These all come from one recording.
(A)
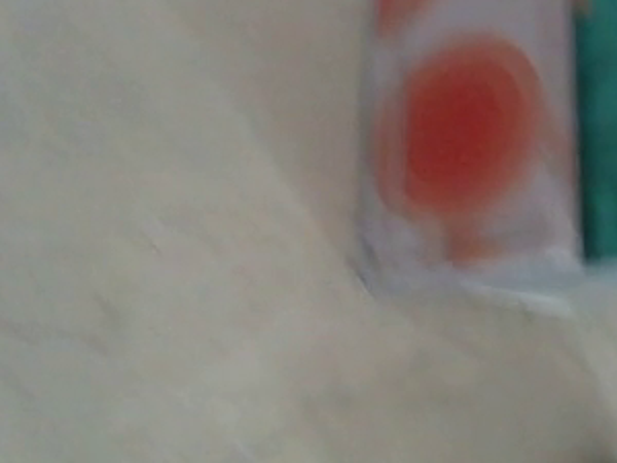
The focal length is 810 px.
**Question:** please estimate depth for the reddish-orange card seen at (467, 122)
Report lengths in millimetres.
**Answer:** 203

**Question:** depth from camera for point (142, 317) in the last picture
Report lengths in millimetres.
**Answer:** 193

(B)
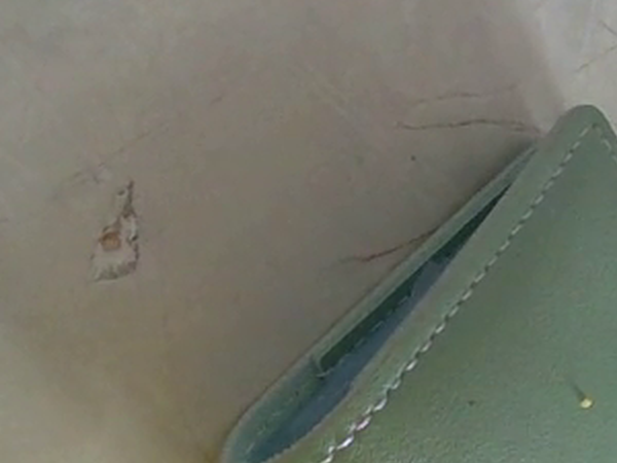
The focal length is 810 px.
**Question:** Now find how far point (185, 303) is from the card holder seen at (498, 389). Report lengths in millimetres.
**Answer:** 42

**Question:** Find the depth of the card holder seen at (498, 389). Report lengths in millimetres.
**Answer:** 105

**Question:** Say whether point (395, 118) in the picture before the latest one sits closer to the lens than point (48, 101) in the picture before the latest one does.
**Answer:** No.

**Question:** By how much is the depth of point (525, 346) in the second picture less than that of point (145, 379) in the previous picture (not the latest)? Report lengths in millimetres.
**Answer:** 83

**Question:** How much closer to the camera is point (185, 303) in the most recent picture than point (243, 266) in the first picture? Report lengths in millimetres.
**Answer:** 104

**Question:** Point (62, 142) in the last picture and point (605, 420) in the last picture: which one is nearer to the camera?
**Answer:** point (62, 142) in the last picture

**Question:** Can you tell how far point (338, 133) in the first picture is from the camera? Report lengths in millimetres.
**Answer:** 227

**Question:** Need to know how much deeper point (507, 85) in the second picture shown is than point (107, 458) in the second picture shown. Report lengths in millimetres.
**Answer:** 30

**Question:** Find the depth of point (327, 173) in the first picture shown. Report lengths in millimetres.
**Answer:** 223

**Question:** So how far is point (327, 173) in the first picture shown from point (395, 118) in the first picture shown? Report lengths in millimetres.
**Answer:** 24

